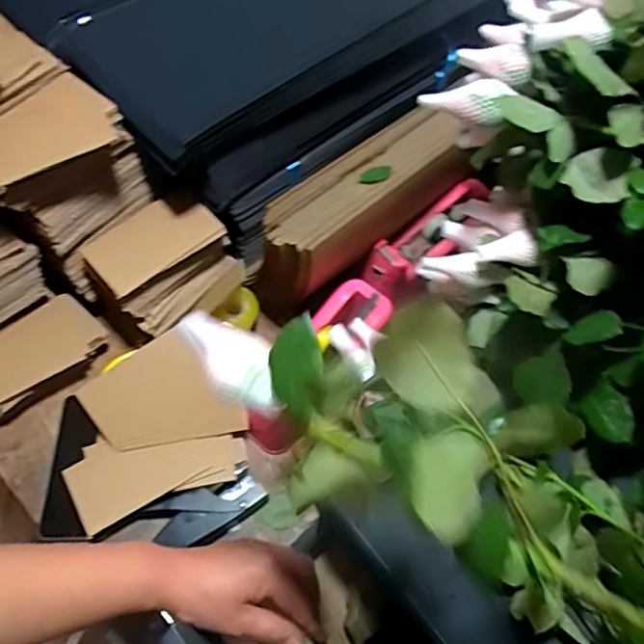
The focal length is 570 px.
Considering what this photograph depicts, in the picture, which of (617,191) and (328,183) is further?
(328,183)

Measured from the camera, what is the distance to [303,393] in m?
0.293

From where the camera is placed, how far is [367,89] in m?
0.702

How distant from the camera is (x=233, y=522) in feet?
1.982

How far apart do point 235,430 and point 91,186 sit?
314mm

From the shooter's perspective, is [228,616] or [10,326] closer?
[228,616]

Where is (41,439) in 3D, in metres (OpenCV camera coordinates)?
(-0.322, 0.135, 0.654)

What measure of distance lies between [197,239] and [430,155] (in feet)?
0.910

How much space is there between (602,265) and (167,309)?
46.3 cm

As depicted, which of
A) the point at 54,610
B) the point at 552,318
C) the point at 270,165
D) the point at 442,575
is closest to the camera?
the point at 54,610

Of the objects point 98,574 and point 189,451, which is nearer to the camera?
point 98,574

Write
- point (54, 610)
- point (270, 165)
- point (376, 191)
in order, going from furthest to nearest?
point (270, 165)
point (376, 191)
point (54, 610)

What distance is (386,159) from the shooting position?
633mm

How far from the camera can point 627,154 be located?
16.31 inches

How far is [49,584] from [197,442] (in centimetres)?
24.7

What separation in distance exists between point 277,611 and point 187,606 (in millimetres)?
74

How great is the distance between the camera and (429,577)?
1.412 feet

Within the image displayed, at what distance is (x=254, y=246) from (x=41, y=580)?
456 millimetres

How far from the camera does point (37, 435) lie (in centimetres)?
65.5

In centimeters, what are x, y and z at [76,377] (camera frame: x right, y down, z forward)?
(-29.9, 6.8, 69.3)

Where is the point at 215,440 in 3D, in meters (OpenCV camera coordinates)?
(-0.119, 0.132, 0.635)

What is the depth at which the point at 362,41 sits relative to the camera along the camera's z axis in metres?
0.648

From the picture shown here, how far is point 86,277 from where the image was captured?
0.668m
